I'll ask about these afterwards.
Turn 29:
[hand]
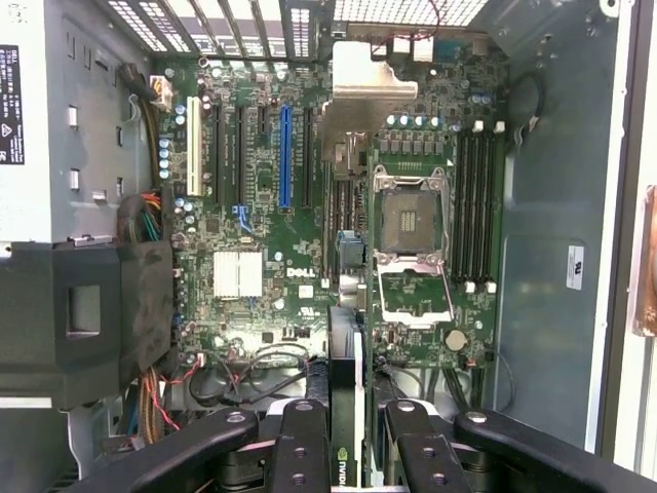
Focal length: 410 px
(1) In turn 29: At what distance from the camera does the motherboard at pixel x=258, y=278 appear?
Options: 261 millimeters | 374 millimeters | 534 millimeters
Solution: 374 millimeters
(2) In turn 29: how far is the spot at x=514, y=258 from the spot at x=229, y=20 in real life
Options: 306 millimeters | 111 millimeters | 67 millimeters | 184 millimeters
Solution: 306 millimeters
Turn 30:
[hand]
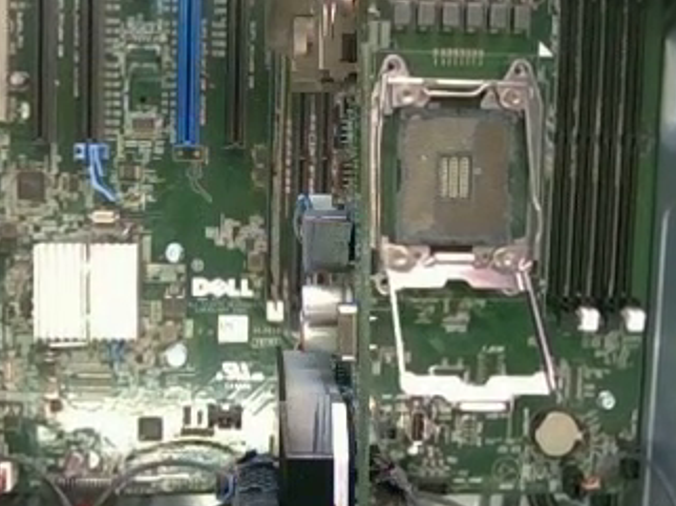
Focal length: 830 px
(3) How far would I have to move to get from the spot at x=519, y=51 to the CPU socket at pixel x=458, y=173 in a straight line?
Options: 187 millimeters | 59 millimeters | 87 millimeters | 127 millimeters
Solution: 59 millimeters
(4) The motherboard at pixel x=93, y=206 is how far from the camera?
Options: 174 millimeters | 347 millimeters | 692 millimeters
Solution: 347 millimeters
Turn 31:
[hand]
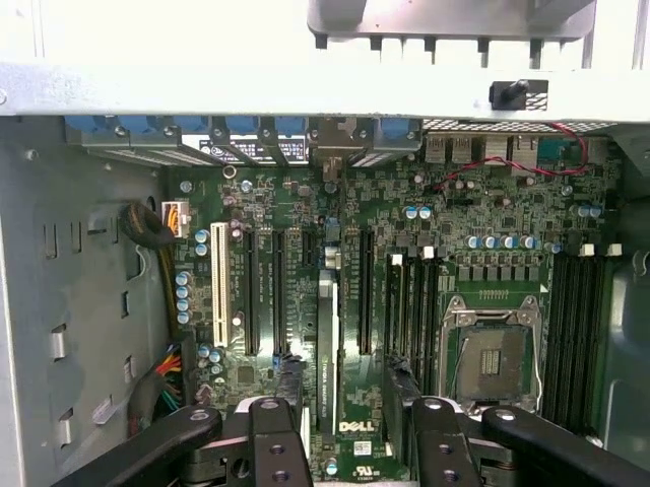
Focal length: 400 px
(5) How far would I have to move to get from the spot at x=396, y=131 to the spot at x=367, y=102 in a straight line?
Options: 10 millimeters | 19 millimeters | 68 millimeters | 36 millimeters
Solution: 36 millimeters
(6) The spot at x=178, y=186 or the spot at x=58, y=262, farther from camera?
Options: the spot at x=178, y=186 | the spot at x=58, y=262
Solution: the spot at x=178, y=186
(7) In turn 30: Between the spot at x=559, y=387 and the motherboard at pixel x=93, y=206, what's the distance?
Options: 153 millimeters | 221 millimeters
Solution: 221 millimeters
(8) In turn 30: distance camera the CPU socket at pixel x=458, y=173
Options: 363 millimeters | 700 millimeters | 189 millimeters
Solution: 363 millimeters
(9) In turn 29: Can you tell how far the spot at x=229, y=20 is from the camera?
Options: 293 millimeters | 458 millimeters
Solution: 293 millimeters
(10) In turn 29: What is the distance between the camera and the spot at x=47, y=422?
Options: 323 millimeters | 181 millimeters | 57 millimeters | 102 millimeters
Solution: 323 millimeters
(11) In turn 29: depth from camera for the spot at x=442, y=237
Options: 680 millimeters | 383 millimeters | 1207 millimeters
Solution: 383 millimeters
